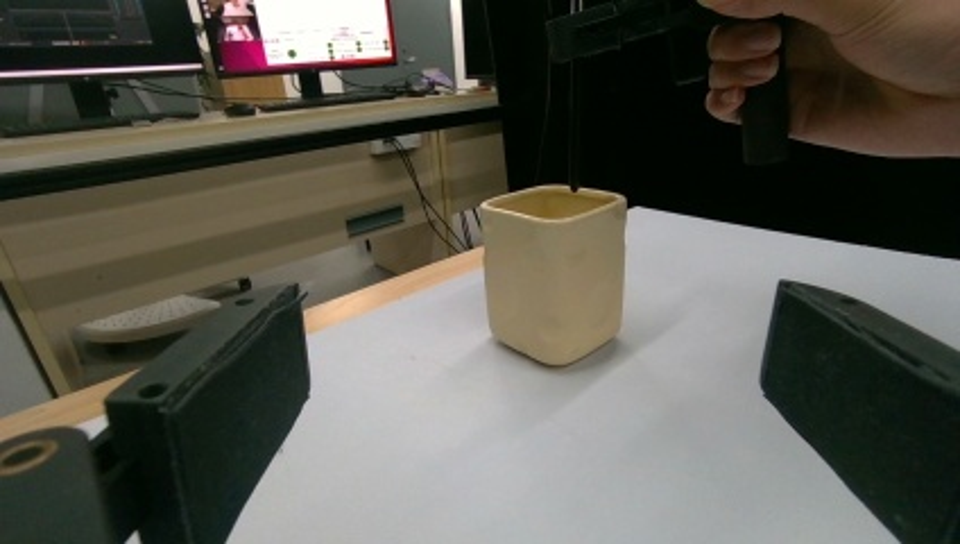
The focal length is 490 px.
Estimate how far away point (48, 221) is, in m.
1.085
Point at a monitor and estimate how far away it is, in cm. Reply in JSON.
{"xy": [297, 32], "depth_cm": 157.8}
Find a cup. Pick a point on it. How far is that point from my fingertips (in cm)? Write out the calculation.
Where the fingertips would meet: pixel (525, 300), depth ≈ 11.2 cm
Cup: pixel (553, 273), depth ≈ 30.7 cm
Forward = object depth - fingertip depth = 30.7 - 11.2 = 19.5 cm
Right of the fingertips ≈ 3.6 cm
Down from the fingertips ≈ -0.5 cm
Straight-line distance = √(forward² + right² + down²) = √(19.5² + 3.6² + (-0.5)²) = 19.8 cm
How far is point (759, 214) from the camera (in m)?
1.001
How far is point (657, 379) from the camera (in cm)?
32.3
